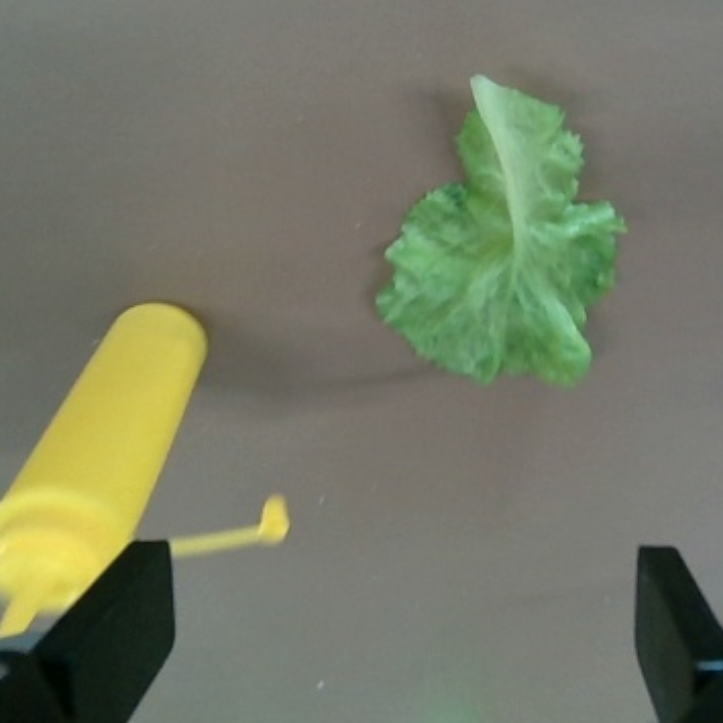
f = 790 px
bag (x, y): can't see any bag
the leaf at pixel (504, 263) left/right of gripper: right
